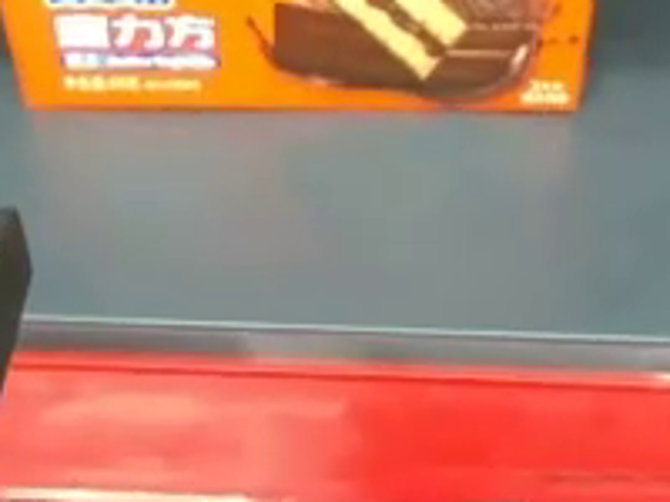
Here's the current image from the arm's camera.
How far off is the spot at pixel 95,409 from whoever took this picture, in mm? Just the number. 283
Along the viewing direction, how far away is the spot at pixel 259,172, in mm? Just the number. 332
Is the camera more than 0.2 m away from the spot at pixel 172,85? yes
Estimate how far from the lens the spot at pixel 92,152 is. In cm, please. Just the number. 33.9
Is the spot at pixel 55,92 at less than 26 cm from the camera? no
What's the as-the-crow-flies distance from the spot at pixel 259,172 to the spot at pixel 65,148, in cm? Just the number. 6.1
